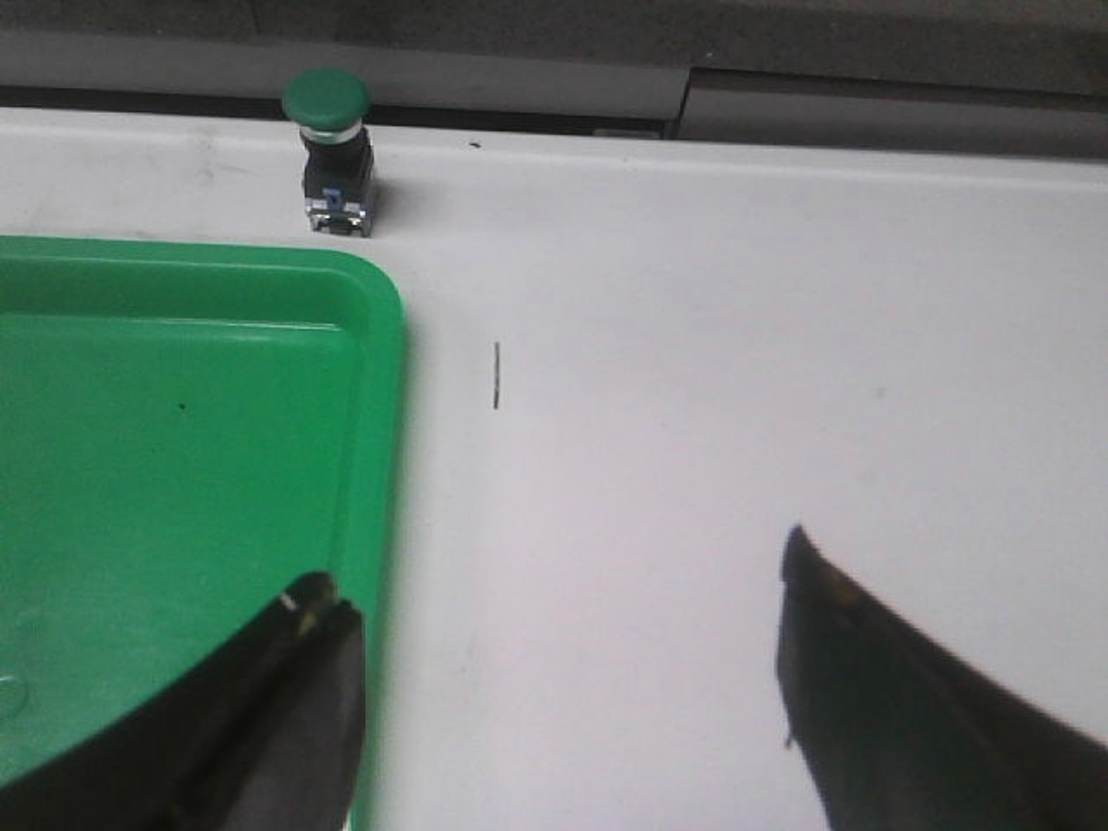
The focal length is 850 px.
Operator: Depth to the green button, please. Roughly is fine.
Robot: 15 in
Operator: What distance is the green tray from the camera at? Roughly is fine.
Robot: 15 in
